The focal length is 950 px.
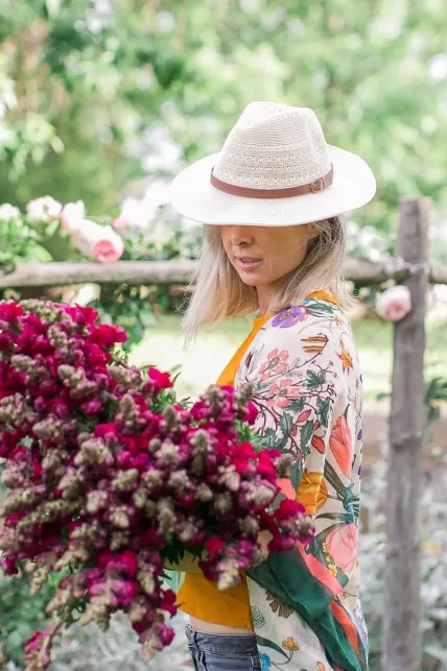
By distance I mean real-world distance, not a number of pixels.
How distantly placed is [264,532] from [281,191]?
0.62 metres

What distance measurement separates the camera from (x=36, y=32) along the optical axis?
12111 millimetres

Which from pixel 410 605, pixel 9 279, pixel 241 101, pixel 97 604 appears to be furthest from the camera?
pixel 241 101

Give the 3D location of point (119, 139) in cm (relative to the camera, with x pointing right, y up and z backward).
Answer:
(-111, 210, -1022)

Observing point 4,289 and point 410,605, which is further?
point 410,605

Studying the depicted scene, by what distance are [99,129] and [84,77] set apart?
21.6 feet

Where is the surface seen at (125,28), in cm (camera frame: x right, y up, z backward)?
(-76, 240, -749)

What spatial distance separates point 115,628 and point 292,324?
6.08 ft

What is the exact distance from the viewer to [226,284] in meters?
1.85

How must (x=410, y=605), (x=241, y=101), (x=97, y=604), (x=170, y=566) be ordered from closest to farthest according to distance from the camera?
(x=97, y=604), (x=170, y=566), (x=410, y=605), (x=241, y=101)

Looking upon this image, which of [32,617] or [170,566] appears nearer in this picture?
[170,566]

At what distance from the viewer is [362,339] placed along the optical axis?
680 centimetres

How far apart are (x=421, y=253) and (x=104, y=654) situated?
1665 mm

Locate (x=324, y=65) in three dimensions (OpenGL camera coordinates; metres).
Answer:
(1.38, 3.71, -13.10)

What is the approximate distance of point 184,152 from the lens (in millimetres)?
12356

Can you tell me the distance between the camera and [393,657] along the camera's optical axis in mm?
3111

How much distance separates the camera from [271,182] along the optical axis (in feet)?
5.44

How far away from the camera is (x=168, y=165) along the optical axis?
43.5 feet

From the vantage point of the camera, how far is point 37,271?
2607 mm

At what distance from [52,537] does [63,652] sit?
72.7 inches

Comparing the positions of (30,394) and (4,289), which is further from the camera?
(4,289)

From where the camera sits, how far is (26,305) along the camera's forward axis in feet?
4.48

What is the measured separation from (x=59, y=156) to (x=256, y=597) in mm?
12854
